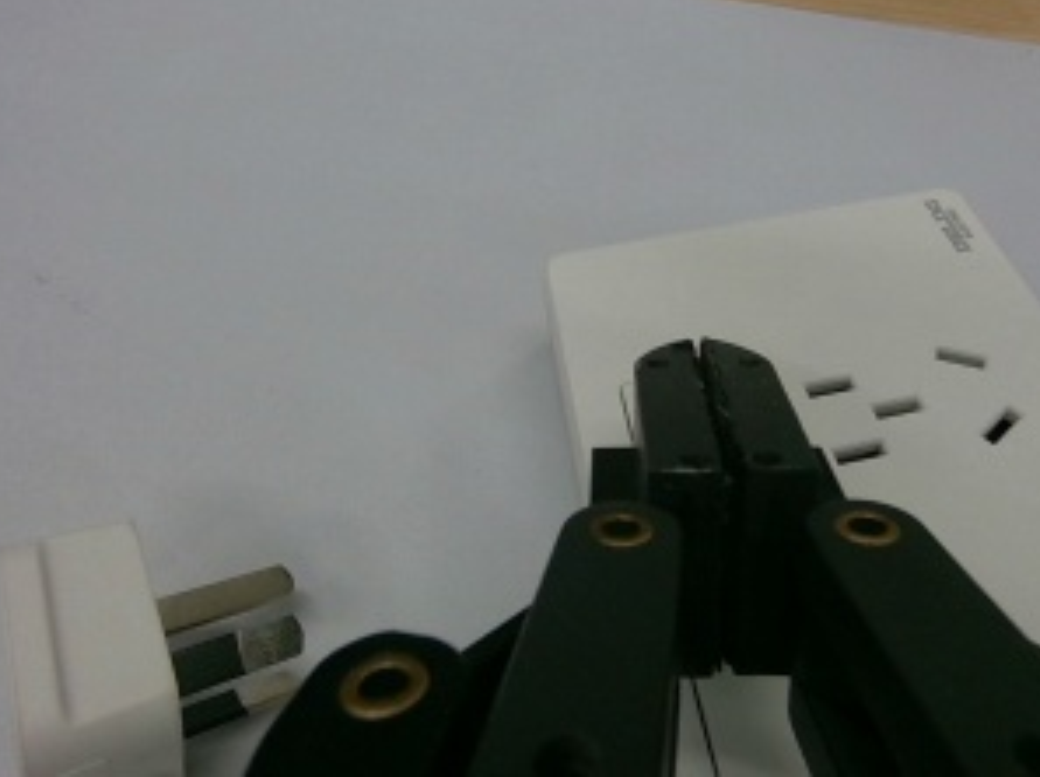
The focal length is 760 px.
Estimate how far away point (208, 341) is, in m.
0.168
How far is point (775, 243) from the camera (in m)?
0.145
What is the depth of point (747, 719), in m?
0.081
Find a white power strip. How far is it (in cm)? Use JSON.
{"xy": [957, 411], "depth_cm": 12.0}
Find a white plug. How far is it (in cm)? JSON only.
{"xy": [103, 691], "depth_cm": 9.0}
